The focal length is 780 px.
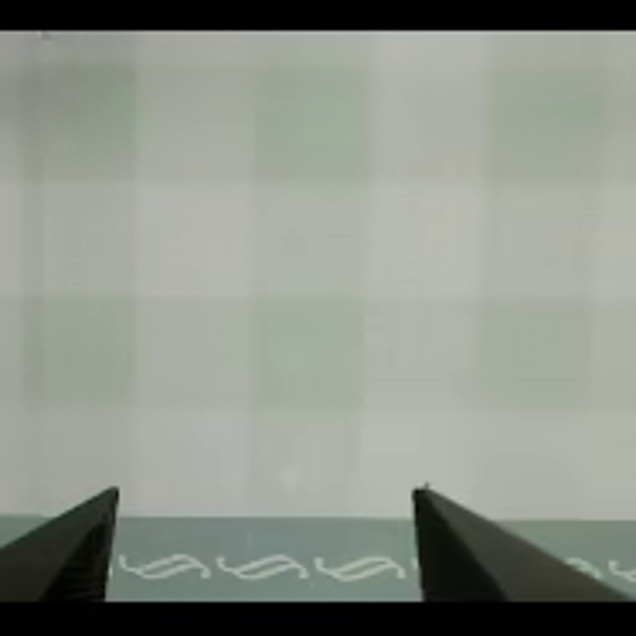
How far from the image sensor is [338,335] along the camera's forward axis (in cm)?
29.1

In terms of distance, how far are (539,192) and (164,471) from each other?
0.173 m

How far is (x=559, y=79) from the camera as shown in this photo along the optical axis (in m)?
0.293

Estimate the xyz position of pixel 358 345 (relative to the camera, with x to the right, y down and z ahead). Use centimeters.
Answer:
(1.5, 1.0, 29.2)

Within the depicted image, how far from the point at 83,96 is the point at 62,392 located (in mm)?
108

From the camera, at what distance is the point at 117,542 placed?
11.34 inches

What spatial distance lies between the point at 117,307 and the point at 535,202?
158 mm

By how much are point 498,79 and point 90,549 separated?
0.218m

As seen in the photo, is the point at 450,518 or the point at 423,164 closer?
the point at 450,518

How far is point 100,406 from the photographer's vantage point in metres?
0.286

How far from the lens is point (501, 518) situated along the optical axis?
0.984 feet

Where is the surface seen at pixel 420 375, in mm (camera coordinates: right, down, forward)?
(38, 22, 294)

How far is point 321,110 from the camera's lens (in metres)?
0.287

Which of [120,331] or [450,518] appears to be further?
[120,331]

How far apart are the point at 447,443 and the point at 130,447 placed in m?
0.119

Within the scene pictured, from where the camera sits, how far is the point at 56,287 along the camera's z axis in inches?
11.12

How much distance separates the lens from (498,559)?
151 millimetres

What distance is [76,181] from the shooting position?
282mm

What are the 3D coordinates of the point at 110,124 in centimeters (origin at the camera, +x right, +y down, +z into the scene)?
(-7.5, -7.0, 28.2)

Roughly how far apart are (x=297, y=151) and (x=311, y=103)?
0.018m
